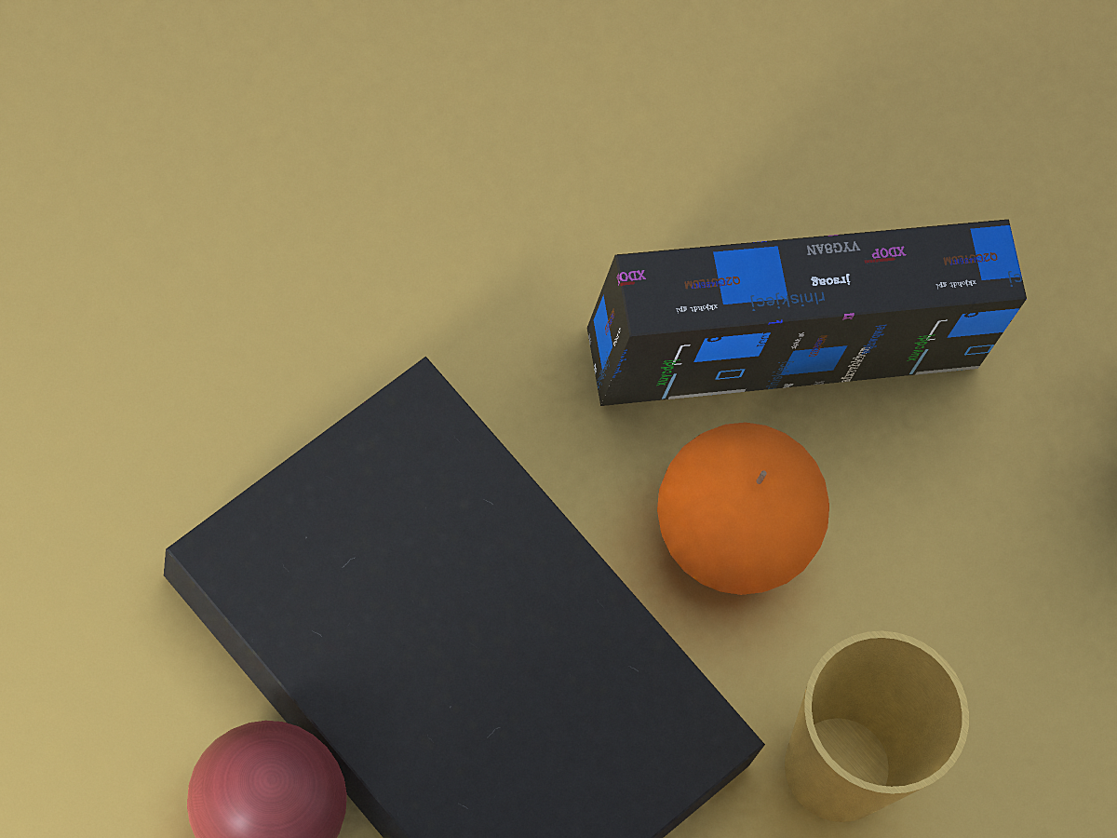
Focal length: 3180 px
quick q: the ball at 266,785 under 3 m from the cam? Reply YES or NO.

YES

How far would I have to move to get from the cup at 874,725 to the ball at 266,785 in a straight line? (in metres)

0.28

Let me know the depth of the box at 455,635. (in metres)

1.37

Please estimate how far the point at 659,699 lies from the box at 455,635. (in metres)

0.09

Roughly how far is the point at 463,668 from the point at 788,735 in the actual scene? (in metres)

0.16

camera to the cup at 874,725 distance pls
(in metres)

1.41

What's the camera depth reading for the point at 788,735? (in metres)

1.41

